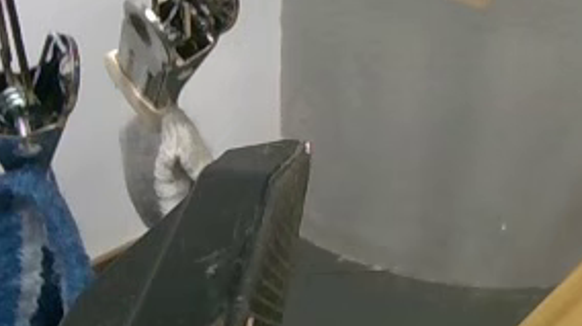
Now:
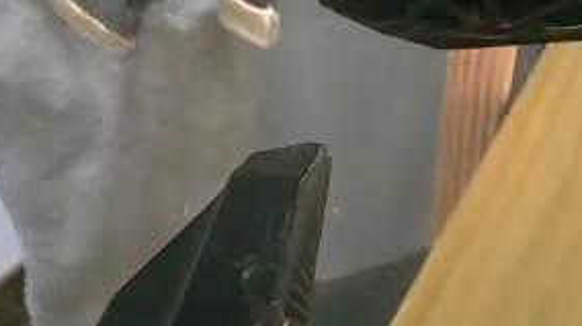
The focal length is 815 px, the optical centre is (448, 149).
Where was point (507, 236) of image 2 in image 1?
out of view
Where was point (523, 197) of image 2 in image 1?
out of view
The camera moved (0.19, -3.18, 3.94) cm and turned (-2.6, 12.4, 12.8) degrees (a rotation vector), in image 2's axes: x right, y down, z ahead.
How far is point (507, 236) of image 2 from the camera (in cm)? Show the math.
Same point in image 1: out of view, so can't triangulate
Depth ≈ 47.4 cm
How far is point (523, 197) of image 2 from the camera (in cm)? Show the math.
Same point in image 1: out of view, so can't triangulate
Depth ≈ 50.2 cm
